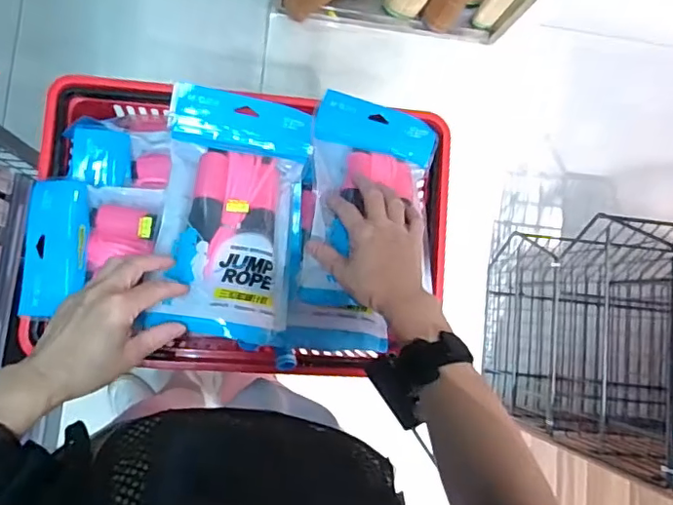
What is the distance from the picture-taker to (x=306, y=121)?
585mm

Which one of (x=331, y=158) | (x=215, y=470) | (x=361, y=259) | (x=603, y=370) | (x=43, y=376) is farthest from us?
(x=603, y=370)

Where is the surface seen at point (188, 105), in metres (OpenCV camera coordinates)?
(-0.156, -0.154, 0.560)

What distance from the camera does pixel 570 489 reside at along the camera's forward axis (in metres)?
1.047

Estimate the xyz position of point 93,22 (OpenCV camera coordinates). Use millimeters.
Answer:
(-640, -604, 1378)

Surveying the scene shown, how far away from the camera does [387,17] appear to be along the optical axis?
1.460m

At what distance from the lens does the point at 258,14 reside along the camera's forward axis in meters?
1.405

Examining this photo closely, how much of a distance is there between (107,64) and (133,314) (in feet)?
3.975

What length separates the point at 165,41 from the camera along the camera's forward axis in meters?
1.425

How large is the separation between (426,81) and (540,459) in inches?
38.70

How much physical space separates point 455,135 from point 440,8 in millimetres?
333

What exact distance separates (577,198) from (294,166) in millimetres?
1263

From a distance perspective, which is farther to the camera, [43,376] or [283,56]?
[283,56]

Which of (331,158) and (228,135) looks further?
(331,158)

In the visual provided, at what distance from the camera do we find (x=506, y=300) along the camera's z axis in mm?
1520

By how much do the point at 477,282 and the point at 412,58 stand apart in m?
0.641

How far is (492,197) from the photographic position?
60.64 inches

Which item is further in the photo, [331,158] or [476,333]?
[476,333]

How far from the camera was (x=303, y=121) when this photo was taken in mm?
584

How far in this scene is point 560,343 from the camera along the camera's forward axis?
1.174 metres

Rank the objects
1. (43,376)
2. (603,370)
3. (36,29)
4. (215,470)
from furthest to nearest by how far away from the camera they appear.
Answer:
(36,29) > (603,370) > (43,376) > (215,470)

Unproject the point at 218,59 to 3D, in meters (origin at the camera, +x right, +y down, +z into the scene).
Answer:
(-0.316, -0.517, 1.434)

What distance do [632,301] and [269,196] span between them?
0.728 metres
